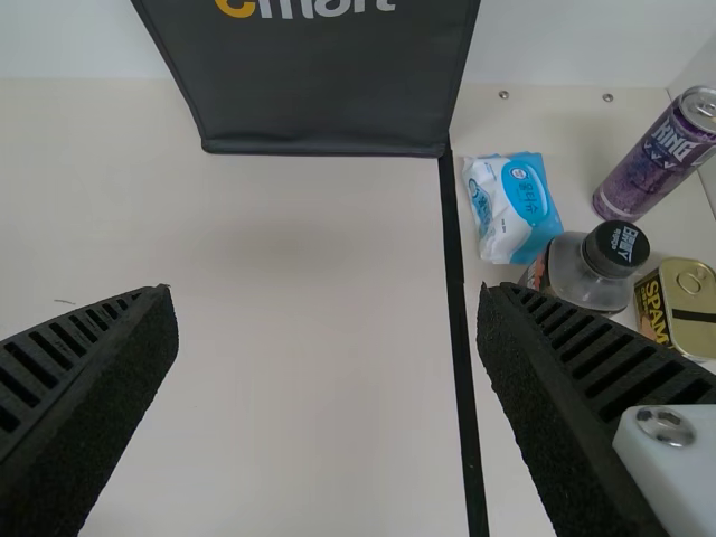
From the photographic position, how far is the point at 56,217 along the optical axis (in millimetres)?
493

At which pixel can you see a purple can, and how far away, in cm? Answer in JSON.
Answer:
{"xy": [653, 162], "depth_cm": 41.6}

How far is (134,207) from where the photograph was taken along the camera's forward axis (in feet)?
1.644

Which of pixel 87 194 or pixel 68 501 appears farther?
pixel 87 194

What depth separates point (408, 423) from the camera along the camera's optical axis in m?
0.409

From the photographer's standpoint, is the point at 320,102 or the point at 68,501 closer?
the point at 68,501

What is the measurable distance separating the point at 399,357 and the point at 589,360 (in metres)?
0.363

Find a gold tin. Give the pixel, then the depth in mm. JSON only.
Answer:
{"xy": [677, 302], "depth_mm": 418}

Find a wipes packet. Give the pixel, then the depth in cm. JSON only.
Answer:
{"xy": [514, 206], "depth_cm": 45.2}

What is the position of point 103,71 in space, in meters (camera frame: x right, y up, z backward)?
(-0.339, 0.261, -0.576)

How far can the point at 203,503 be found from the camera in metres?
0.377

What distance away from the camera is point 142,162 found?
52.7cm

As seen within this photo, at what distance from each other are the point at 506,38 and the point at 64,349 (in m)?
0.598

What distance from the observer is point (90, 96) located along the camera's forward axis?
0.570 meters

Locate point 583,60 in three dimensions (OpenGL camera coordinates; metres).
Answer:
(0.294, 0.271, -0.569)

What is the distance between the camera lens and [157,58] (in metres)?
0.559

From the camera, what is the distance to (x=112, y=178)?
0.517 metres

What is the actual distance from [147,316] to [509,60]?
0.602 m

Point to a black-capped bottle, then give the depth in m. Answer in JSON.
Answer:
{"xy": [589, 274], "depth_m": 0.335}

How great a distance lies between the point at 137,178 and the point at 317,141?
21.8 centimetres

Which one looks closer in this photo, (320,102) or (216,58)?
(216,58)
